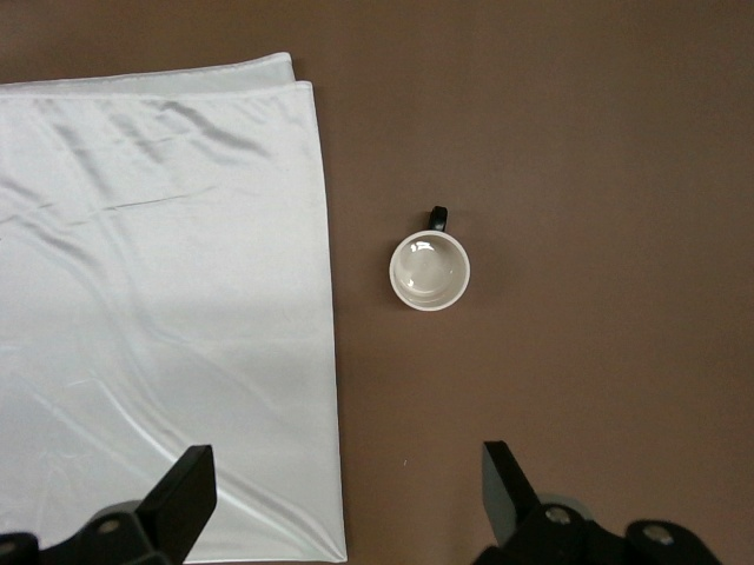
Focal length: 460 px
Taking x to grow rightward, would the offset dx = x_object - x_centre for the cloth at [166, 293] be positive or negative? Negative
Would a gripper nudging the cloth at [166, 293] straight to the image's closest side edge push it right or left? Left
